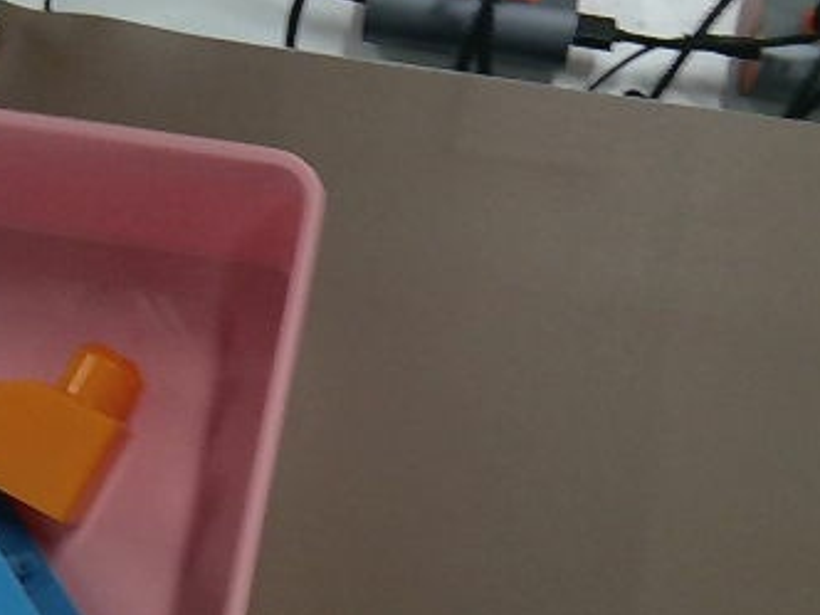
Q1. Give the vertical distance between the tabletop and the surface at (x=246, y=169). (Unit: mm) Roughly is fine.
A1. ~93 mm

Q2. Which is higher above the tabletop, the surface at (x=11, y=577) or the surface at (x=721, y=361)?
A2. The surface at (x=11, y=577)

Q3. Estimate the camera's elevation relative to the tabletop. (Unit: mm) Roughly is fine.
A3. ~404 mm

